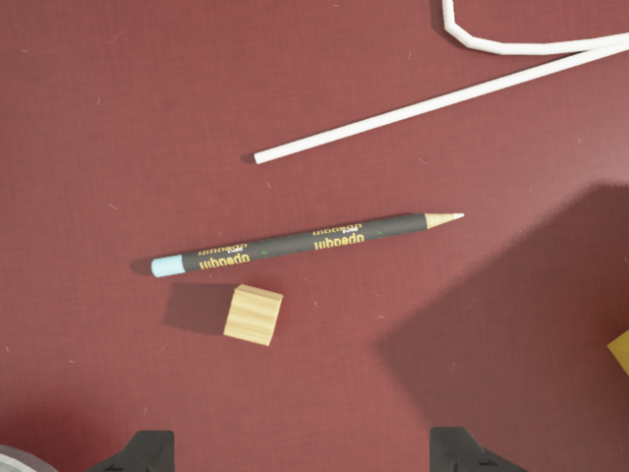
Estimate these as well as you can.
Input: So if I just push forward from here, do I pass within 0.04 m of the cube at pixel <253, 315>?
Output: Yep.
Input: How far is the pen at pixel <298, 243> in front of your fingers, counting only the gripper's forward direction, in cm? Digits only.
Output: 10.9
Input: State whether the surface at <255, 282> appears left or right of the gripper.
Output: left
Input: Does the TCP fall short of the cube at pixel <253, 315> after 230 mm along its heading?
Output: Nope.
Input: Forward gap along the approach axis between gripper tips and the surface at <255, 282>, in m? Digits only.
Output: 0.118
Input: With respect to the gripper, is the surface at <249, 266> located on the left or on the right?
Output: left
